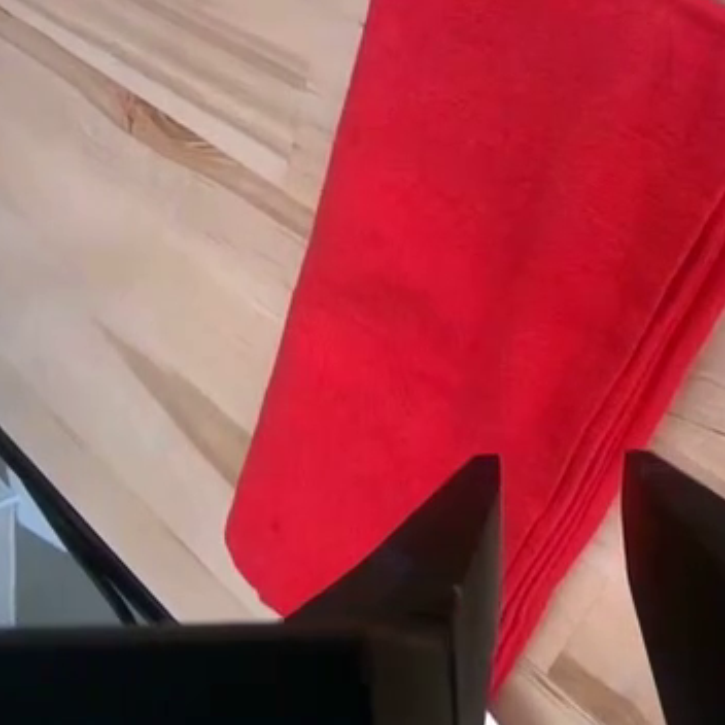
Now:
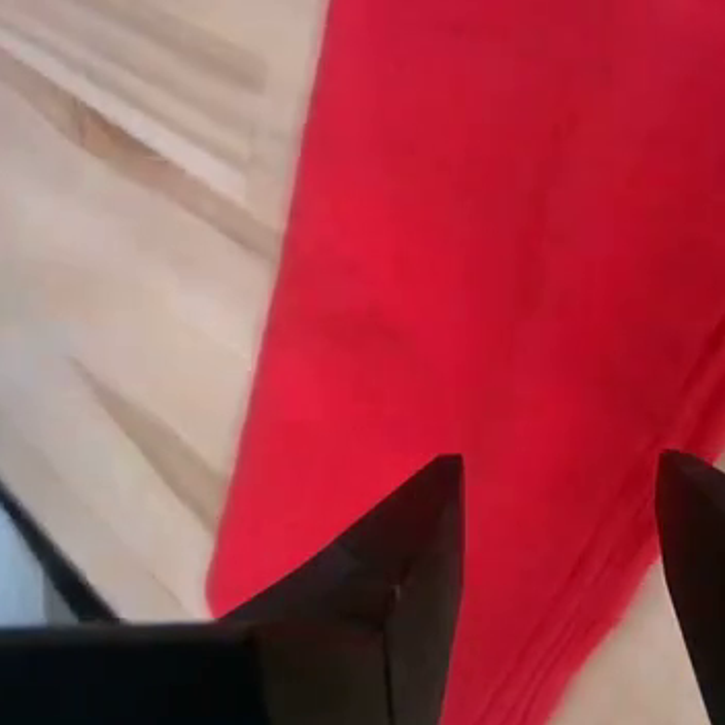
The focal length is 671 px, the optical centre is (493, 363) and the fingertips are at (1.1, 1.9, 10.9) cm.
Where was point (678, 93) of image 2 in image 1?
[649, 95]
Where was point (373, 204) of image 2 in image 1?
[401, 186]
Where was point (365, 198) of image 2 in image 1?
[394, 181]
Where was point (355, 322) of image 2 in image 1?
[375, 291]
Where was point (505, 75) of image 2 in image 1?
[517, 79]
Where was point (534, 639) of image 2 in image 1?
[521, 556]
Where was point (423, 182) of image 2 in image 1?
[445, 167]
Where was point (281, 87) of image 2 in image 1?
[321, 84]
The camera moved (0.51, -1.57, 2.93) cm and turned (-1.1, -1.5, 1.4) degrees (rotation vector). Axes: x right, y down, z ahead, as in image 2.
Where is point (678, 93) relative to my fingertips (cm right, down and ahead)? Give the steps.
Match in image 1: (649, 95)
Lens distortion: small
With the camera's turn undone = (649, 95) rotated by (1.1, 1.5, -1.4) degrees = (662, 74)
Shift in y = 74 - 93 = -19 px
Pixels from centre = 74 - 363 = -289 px
Depth = (focal length * move down - pixels from centre * move ahead) / shift = (671 * (-1.57) - (-289) * 2.93) / (-19) = (-1053.47 - (-846.77)) / (-19) = -206.7 / (-19) = 10.9 cm
Right of the camera = (x - centre x) * depth / focal length = (678 - 493) * 10.9 / 671 = 3.0 cm
Down from the camera = (y - centre y) * depth / focal length = (93 - 363) * 10.9 / 671 = -4.4 cm
From the fingertips = (right, down, depth) - fingertips = (3.0, -4.4, 10.9) - (1.1, 1.9, 10.9) = (1.9, -6.3, 0.0) cm
If I closed now, would that point be between the fingertips? no
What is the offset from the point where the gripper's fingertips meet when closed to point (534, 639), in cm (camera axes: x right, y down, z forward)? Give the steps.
Match in image 1: (521, 556)
Lens distortion: small
With the camera's turn undone = (521, 556) rotated by (1.1, 1.5, -1.4) degrees = (543, 541)
Shift in y = 541 - 639 = -98 px
Pixels from centre = 541 - 363 = 178 px
Depth = (focal length * move down - pixels from centre * move ahead) / shift = (671 * (-1.57) - 178 * 2.93) / (-98) = (-1053.47 - 521.54) / (-98) = -1575.01 / (-98) = 16.1 cm
Right of the camera = (x - centre x) * depth / focal length = (534 - 493) * 16.1 / 671 = 1.0 cm
Down from the camera = (y - centre y) * depth / focal length = (639 - 363) * 16.1 / 671 = 6.6 cm
From the fingertips = (right, down, depth) - fingertips = (1.0, 6.6, 16.1) - (1.1, 1.9, 10.9) = (-0.1, 4.7, 5.2) cm
If I closed now, would that point be between the fingertips? no
